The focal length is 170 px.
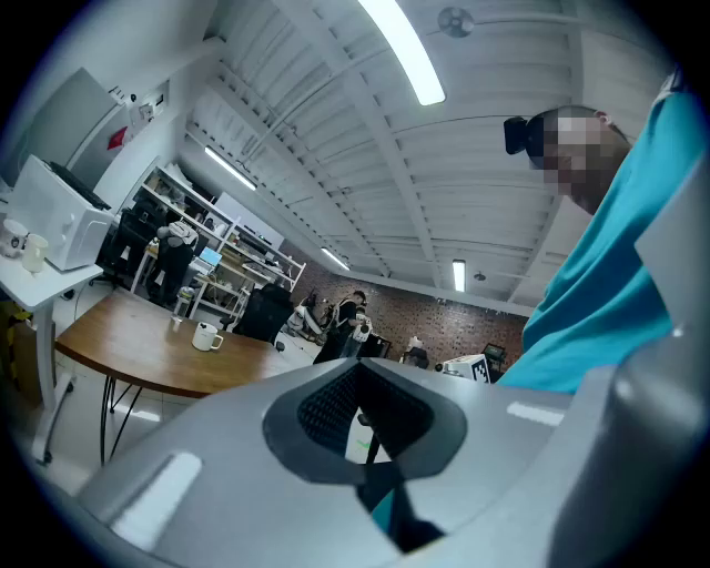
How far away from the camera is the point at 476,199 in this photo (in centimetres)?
211.7

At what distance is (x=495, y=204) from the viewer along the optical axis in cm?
202.1

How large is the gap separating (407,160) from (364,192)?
3.477 ft

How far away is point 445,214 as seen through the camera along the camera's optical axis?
2.619 meters

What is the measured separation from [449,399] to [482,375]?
33.8cm

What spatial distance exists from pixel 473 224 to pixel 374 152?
2.046m

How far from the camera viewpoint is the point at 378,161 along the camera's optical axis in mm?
2265

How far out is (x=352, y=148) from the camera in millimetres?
2205

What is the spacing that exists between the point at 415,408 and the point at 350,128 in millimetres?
2953

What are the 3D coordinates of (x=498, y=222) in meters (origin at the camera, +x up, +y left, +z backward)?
(1.011, -2.334, -2.228)

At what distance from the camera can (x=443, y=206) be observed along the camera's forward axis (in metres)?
2.507

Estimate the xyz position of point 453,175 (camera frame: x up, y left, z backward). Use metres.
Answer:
(1.547, -1.360, -1.986)

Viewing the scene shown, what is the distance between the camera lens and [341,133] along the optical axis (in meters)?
2.030

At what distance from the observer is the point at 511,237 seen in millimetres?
2309

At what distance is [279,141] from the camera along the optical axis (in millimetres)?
2381

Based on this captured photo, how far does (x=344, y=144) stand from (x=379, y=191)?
993 millimetres

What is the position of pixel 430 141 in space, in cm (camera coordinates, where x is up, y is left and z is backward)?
(185.5, -94.4, -170.3)

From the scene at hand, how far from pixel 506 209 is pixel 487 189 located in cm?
47.7
